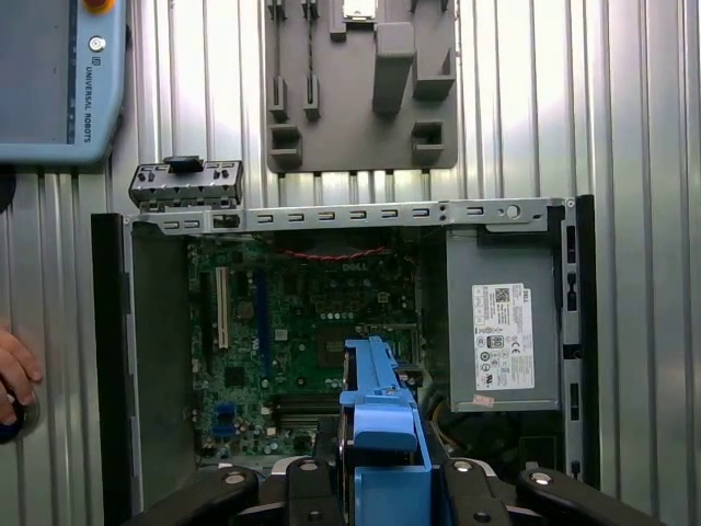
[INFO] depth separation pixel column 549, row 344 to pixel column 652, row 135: 154 mm
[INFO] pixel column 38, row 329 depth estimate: 494 mm
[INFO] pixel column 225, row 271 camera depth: 455 mm
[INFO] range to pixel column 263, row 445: 466 mm
